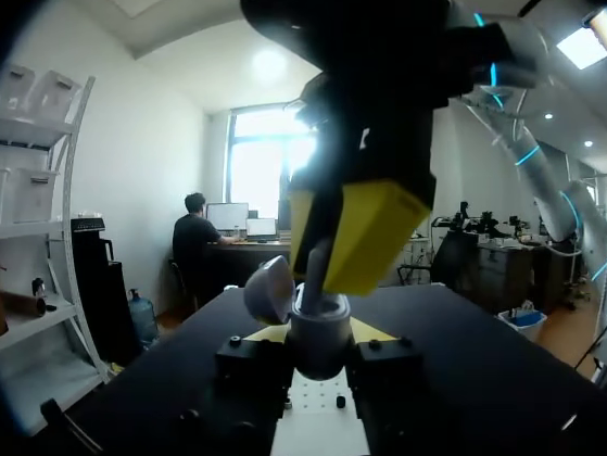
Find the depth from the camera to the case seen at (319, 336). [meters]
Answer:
0.08 metres.
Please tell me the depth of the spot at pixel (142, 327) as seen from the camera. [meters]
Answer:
1.26 metres.
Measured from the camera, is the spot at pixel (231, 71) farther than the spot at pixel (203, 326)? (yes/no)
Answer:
Yes.
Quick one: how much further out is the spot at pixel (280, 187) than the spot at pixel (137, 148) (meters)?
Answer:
1.26 metres.
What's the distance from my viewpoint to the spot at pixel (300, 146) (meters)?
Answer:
2.82 metres.
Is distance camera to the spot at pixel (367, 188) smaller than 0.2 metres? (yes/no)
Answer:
Yes.
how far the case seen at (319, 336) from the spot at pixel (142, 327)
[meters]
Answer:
1.81 metres.
